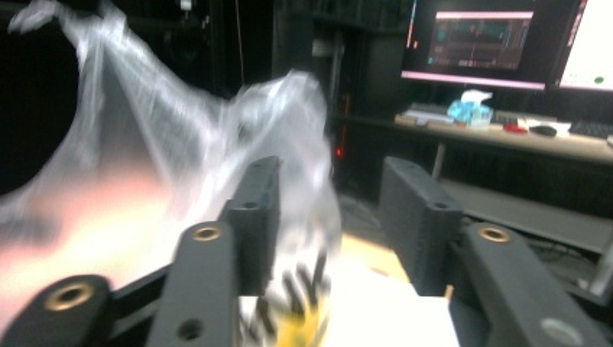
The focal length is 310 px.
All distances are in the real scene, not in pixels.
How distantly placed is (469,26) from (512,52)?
205mm

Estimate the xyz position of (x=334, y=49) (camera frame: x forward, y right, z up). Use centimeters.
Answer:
(191.8, 18.1, 76.3)

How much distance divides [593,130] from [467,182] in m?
0.554

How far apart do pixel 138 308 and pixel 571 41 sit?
1.586m

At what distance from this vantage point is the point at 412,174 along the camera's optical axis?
94mm

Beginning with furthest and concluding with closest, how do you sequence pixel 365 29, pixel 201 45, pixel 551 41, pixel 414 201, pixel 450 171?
pixel 365 29 > pixel 450 171 > pixel 201 45 > pixel 551 41 > pixel 414 201

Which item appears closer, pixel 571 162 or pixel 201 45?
pixel 571 162

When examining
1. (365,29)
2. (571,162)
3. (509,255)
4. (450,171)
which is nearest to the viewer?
(509,255)

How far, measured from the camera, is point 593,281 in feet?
4.253

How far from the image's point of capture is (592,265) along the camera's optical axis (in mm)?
1465

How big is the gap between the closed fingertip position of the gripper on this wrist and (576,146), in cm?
114.8

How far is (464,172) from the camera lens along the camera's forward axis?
1.550 metres

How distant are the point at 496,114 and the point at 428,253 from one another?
4.964ft

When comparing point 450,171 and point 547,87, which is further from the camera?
point 450,171

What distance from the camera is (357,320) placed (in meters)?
0.351

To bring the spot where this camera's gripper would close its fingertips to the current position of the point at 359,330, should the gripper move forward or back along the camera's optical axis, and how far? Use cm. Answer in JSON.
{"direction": "forward", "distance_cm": 22.8}

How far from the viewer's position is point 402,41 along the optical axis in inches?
68.84

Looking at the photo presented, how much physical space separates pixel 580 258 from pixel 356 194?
1167 mm

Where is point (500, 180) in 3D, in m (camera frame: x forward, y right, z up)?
(1.486, 0.933, -0.026)

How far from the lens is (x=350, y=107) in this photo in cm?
205.7

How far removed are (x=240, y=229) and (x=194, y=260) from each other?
0.017m

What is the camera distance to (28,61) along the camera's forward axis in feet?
2.690

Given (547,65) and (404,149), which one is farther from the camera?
(404,149)

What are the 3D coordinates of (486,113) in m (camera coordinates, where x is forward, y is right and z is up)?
(1.169, 0.680, 0.229)

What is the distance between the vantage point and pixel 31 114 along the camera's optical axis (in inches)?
32.25

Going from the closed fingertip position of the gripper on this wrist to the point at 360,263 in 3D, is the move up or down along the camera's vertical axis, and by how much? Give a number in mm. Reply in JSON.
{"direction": "down", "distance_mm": 131}

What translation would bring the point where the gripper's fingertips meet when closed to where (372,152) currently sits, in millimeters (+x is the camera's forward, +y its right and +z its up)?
(1794, 398, 141)
